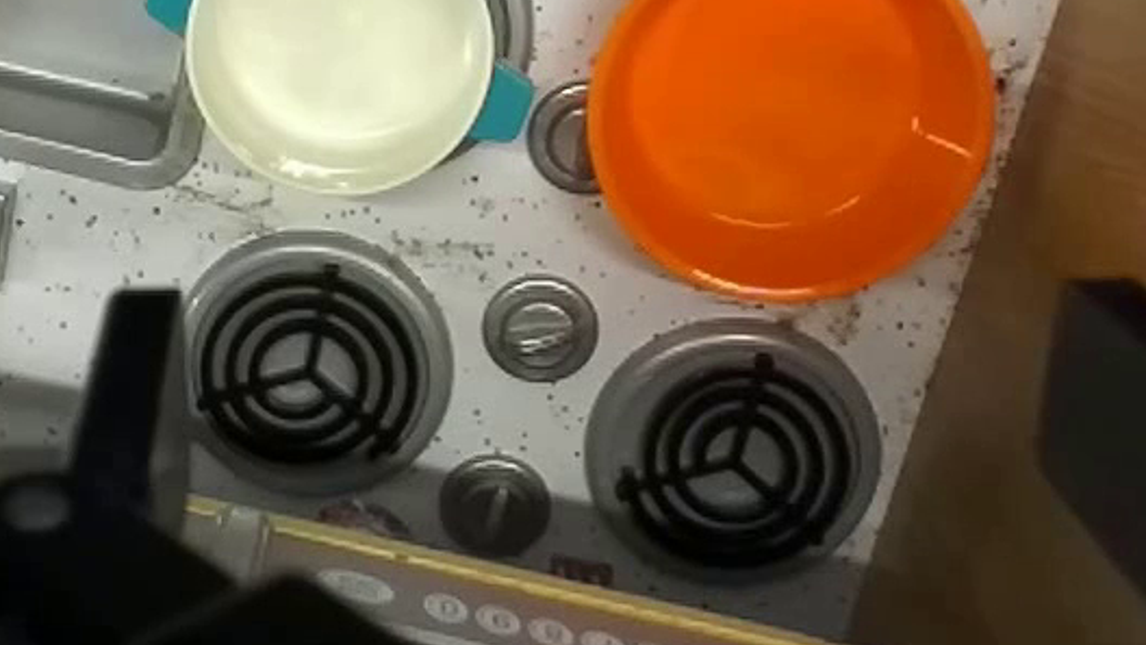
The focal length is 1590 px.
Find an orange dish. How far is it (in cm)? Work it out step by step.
Location: (795, 72)
Endpoints: (589, 111), (992, 111)
Size in the image = 992 - 589 = 403 px
Physical size ≈ 16.2 cm
Distance from the camera = focal length × physical size / size in the image = 1590 × 16.2 / 403 = 63.9 cm
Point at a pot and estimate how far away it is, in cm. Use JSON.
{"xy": [350, 77], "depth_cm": 68.5}
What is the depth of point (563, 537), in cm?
75.0
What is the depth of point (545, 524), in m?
0.750
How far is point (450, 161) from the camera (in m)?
0.721
